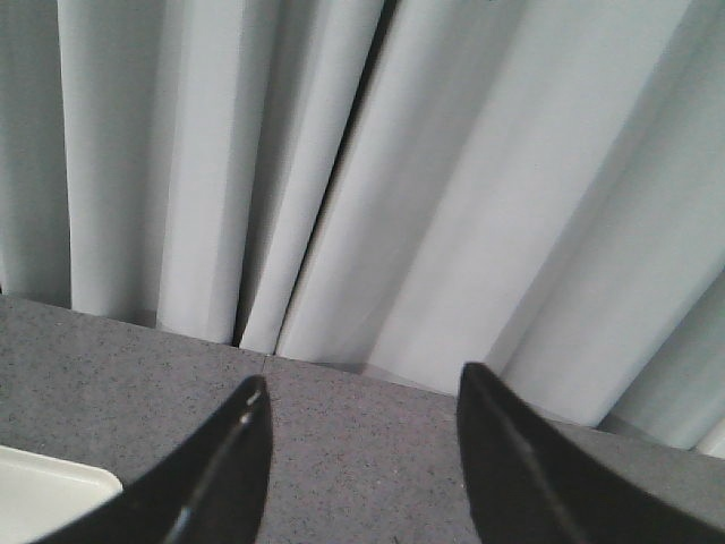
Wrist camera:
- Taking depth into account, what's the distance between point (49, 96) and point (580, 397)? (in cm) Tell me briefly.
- Approximately 66.6 cm.
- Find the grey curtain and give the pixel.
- (363, 169)
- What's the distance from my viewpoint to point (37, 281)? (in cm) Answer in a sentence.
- The depth is 66.8 cm.
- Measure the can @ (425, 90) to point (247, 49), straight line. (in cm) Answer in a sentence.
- I don't see the can anywhere in the frame.
